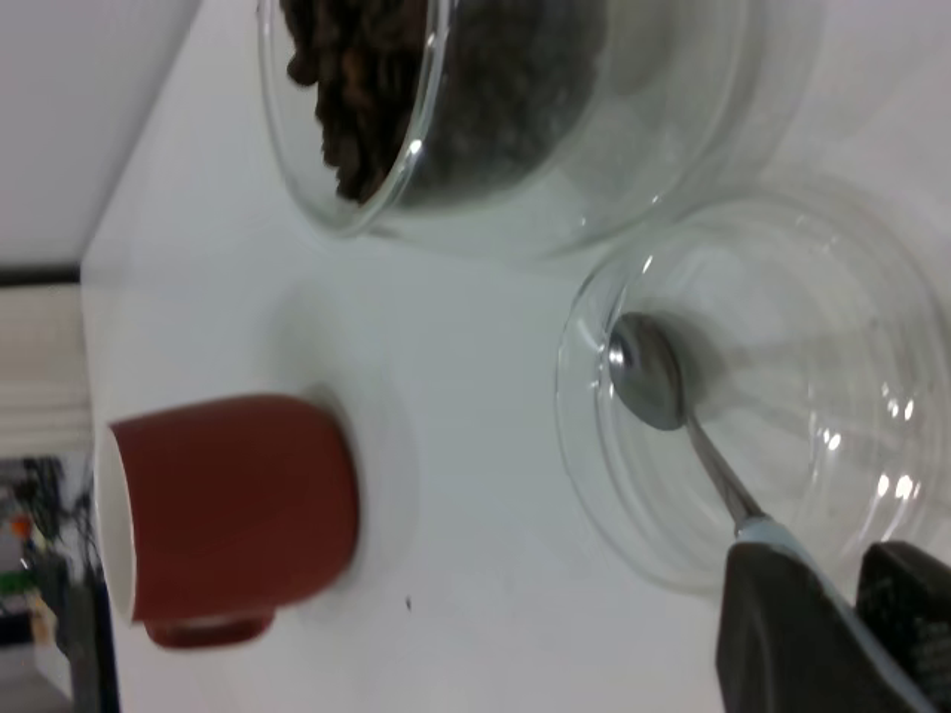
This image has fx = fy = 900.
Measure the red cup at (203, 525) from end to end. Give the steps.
Physical size ≈ 11.1 cm
Edge pixels: (101, 544), (357, 498)
Size in the image = √((357 − 101)² + (544 − 498)²) = 260 px
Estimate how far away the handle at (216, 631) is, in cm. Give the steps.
Physical size ≈ 5.3 cm
Edge pixels: (150, 638), (270, 627)
Size in the image = √((270 − 150)² + (638 − 627)²) = 121 px
Depth = focal length × physical size ÷ size in the image = 900 × 5.3 ÷ 121 = 39.4 cm
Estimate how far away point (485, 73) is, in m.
0.153
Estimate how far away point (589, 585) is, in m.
0.245
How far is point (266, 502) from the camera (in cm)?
34.3
